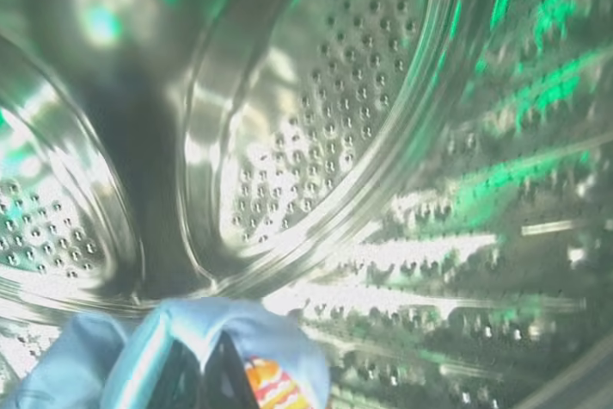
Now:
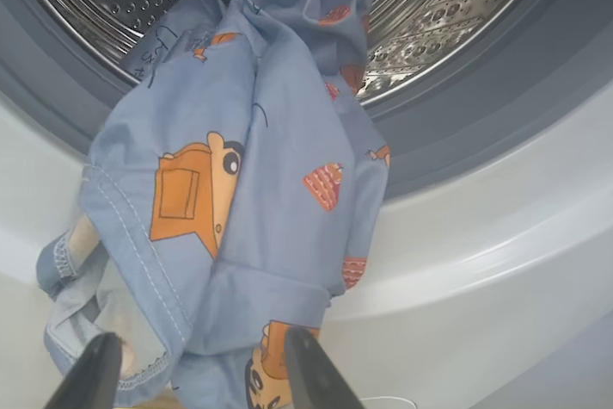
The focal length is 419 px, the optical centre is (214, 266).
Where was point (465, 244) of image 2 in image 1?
out of view
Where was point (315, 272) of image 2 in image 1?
out of view
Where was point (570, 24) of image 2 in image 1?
out of view
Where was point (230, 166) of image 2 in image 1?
out of view
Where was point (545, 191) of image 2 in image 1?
out of view
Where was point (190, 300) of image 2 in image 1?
out of view
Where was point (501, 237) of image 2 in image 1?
out of view
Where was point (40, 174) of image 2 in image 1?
out of view
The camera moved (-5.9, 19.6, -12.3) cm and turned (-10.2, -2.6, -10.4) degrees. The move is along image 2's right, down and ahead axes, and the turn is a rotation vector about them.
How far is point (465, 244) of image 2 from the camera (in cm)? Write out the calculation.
Same point in image 1: out of view, so can't triangulate
Estimated depth ≈ 25.2 cm
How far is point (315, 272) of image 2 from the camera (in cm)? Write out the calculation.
Same point in image 1: out of view, so can't triangulate
Estimated depth ≈ 17.6 cm
